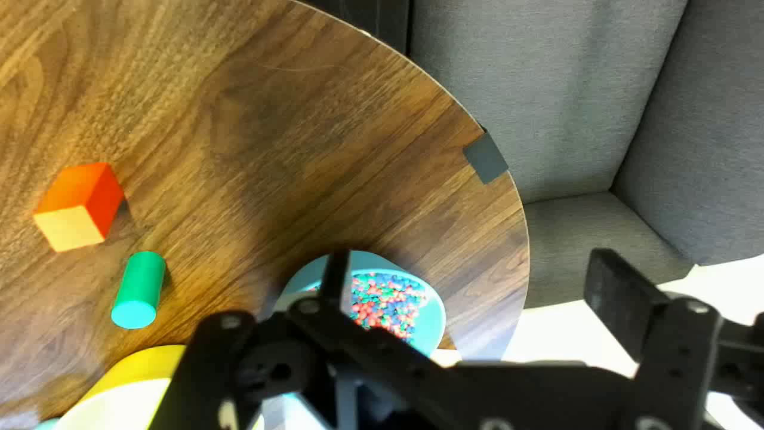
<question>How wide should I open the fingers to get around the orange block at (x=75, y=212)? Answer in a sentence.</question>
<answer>I'd say 6.2 centimetres.</answer>
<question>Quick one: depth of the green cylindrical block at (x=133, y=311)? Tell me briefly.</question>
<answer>Somewhere near 32.5 centimetres.</answer>
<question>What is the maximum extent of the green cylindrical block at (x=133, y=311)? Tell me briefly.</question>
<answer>around 6.5 centimetres</answer>
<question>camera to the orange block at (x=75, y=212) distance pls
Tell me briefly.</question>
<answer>Depth: 27.2 centimetres.</answer>
